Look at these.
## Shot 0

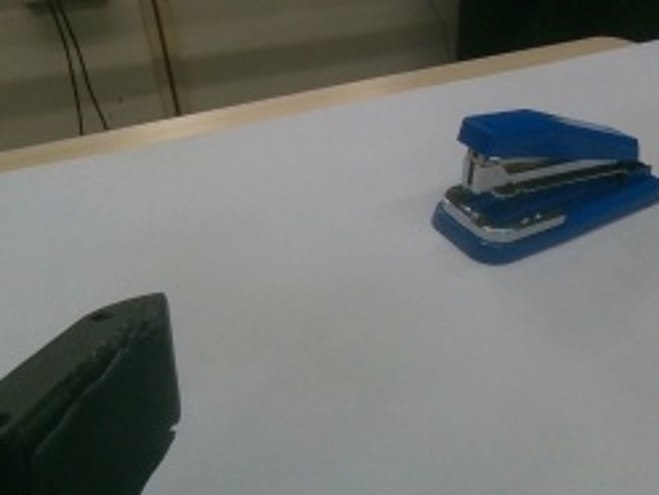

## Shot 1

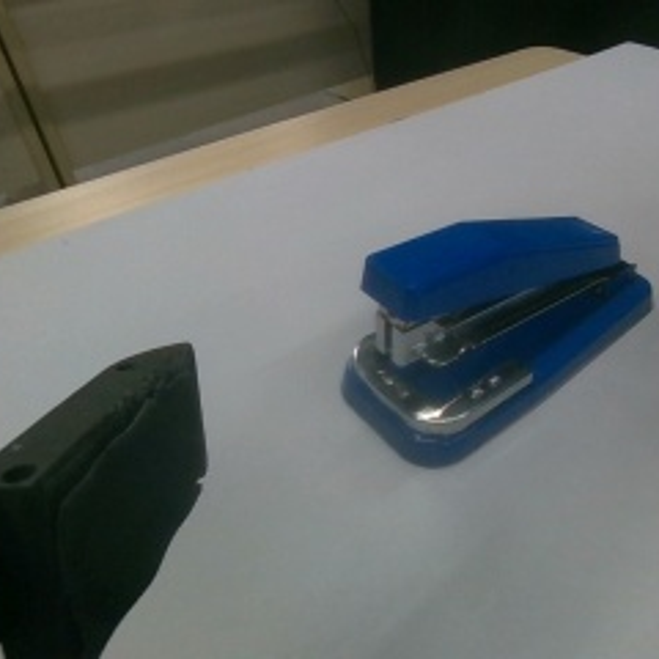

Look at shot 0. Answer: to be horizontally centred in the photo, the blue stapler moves left.
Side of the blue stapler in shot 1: right.
